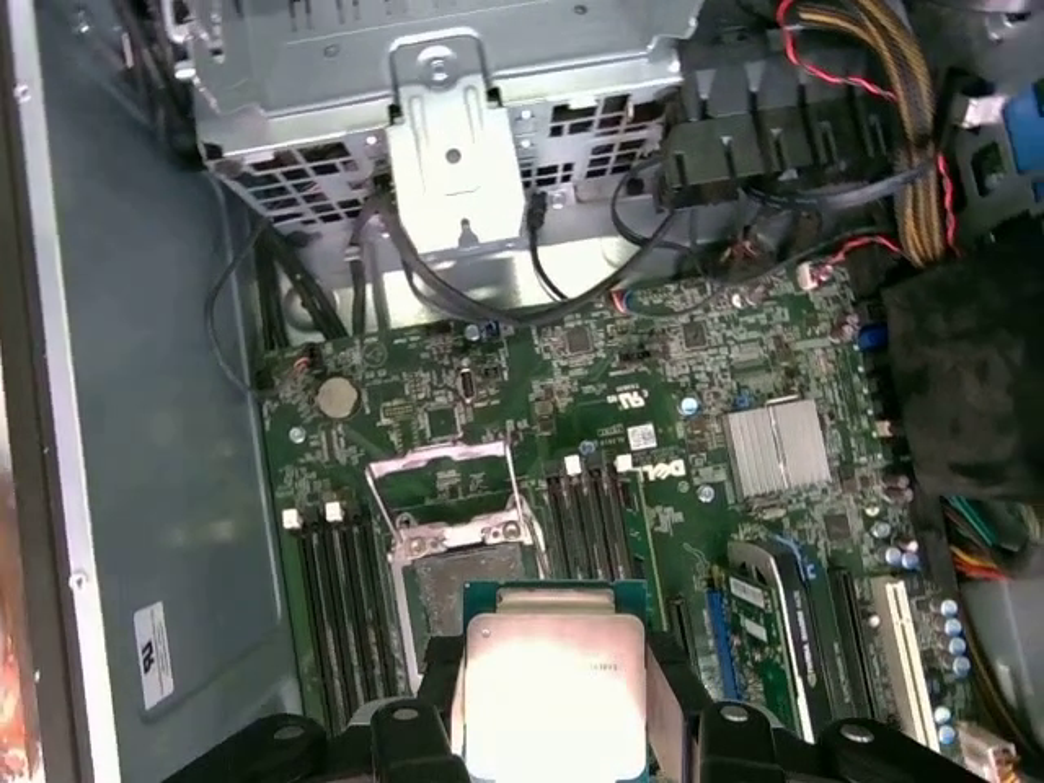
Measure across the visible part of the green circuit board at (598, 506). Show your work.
True size ≈ 30.2 cm
Edges: (280, 548), (885, 470)
Size in pixels = √((885 − 280)² + (548 − 470)²) = 610 px
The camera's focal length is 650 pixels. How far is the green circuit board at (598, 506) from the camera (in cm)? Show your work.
Distance from the camera = focal length × true size / size in pixels = 650 × 30.2 / 610 = 32.2 cm
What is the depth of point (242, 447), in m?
0.30
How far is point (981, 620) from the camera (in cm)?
30.7
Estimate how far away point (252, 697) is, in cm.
26.7
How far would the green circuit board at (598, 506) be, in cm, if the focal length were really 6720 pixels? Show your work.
Distance from the camera = focal length × true size / size in pixels = 6720 × 30.2 / 610 = 332.7 cm
